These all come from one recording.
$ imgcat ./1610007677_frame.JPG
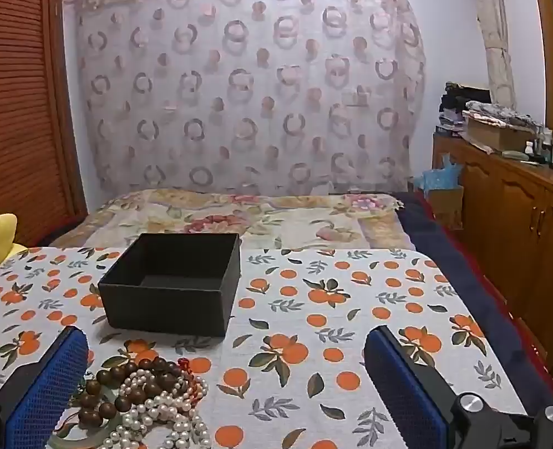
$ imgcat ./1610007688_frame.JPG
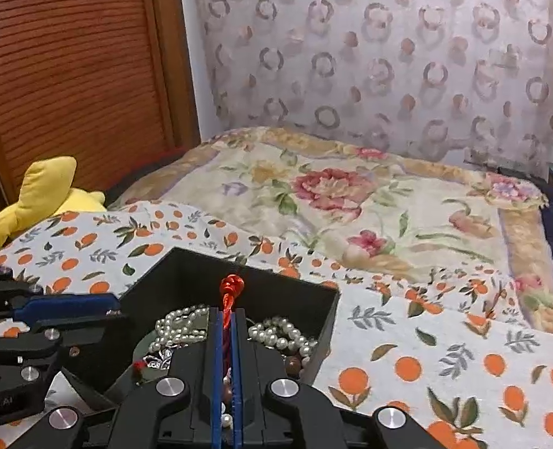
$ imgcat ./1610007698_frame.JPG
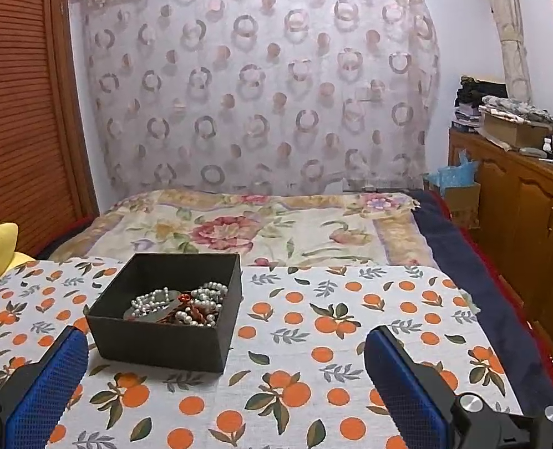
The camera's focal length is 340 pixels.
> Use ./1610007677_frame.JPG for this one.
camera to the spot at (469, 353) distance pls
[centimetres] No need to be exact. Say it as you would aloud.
Twenty-eight centimetres
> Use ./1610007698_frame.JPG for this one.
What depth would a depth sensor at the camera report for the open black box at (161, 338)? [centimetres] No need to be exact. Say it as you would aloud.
Twenty-seven centimetres
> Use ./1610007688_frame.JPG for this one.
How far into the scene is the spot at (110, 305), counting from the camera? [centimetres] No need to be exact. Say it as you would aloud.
Seventeen centimetres
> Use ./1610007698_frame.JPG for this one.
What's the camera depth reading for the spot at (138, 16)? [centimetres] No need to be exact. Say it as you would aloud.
One hundred eighty-one centimetres
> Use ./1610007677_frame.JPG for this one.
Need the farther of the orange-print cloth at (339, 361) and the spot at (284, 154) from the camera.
The spot at (284, 154)
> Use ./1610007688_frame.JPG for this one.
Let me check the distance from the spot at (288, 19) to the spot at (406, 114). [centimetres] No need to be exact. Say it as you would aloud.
Eighty-seven centimetres
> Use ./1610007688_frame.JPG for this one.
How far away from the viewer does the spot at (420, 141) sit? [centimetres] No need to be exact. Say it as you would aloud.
One hundred eighty-three centimetres
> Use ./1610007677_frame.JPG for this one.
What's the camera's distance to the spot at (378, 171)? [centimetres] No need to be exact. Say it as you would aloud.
Two hundred twenty-one centimetres
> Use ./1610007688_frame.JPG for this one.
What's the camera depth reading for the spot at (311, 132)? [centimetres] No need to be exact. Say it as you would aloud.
Two hundred seven centimetres
